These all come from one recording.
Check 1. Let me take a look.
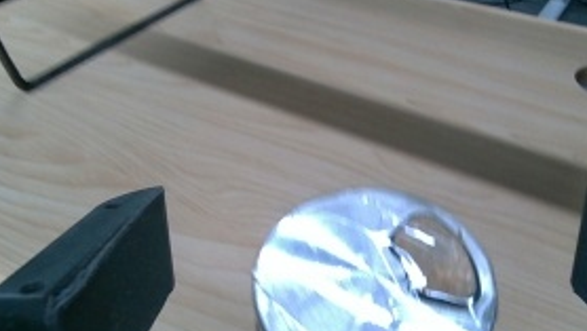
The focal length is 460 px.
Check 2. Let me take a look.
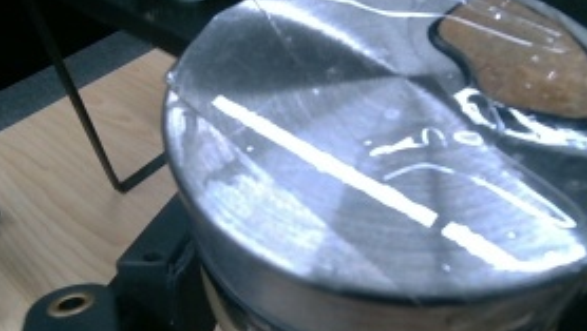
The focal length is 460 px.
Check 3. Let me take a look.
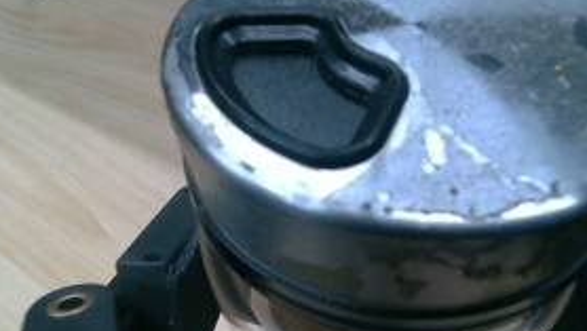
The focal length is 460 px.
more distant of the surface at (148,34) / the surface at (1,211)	surface at (148,34)
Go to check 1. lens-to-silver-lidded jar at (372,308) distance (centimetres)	9.3
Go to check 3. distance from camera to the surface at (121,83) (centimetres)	36.5
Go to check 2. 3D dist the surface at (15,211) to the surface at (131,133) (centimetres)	12.7
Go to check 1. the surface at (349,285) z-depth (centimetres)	9.6
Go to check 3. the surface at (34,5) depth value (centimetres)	46.0
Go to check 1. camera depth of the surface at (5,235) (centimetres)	25.7
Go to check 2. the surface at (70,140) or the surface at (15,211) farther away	surface at (70,140)
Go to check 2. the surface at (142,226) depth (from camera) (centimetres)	40.3
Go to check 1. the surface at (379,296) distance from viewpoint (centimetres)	9.4
